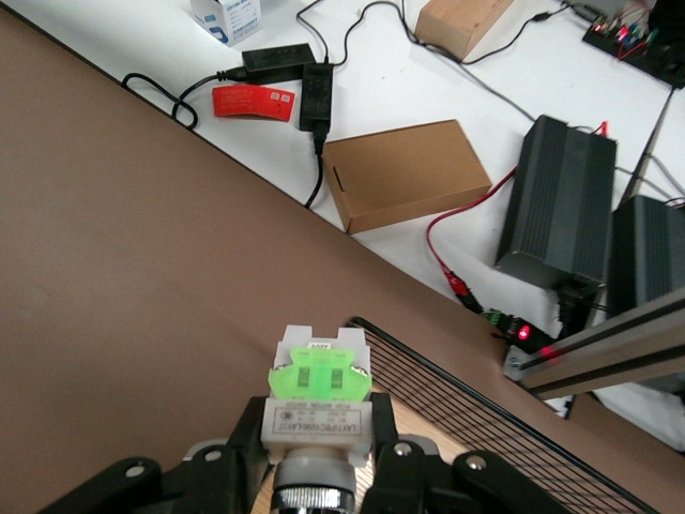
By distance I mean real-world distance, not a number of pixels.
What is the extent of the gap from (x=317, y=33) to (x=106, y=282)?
20.16 inches

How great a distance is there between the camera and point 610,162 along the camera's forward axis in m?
0.560

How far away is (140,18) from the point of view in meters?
0.663

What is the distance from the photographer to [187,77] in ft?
2.034

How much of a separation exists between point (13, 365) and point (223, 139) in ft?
1.189

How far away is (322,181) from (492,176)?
24.8 centimetres

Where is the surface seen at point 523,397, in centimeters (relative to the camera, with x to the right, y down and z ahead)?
(20.1, 15.4, 46.7)

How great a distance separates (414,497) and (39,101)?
706 mm

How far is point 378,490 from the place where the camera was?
0.092m

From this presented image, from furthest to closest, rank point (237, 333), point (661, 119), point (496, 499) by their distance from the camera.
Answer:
point (661, 119)
point (237, 333)
point (496, 499)

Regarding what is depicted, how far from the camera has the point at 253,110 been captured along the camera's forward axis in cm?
59.3

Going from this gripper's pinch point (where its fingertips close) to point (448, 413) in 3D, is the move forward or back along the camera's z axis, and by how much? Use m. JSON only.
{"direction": "forward", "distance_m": 0.233}

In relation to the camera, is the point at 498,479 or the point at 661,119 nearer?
the point at 498,479

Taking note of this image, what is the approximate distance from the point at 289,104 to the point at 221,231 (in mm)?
230

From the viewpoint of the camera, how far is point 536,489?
0.320 feet

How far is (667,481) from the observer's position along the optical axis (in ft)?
1.467

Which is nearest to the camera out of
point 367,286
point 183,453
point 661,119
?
point 183,453

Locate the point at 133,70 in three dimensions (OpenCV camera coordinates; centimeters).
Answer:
(-31.9, -28.7, 61.6)

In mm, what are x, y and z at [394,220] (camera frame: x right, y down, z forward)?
(63, -54, 542)

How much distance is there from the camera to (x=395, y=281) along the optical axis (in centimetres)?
51.0

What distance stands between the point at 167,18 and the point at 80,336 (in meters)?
0.526

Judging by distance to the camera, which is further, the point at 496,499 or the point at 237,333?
the point at 237,333

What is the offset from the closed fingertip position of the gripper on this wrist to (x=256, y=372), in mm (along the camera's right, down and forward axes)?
(-87, 58, 285)

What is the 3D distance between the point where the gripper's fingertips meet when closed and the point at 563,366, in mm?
309

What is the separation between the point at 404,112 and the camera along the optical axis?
635 mm

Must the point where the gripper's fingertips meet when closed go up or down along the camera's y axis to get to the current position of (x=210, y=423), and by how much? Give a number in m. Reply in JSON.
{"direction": "down", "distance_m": 0.104}

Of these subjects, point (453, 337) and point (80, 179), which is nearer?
point (453, 337)
